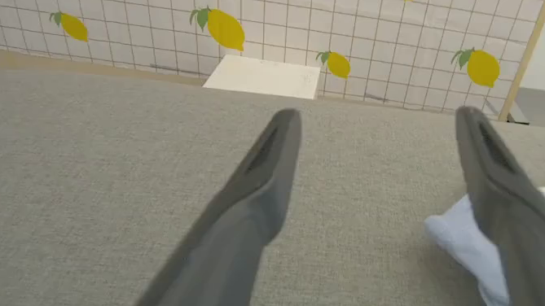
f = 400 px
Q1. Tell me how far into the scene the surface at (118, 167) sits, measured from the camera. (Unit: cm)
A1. It's about 31.8 cm away.

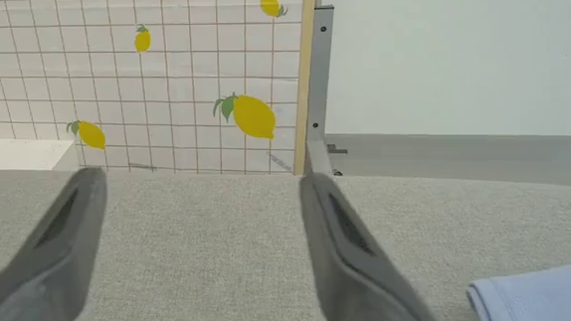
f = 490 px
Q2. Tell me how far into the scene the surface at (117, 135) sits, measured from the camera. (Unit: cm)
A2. It's about 96.0 cm away.

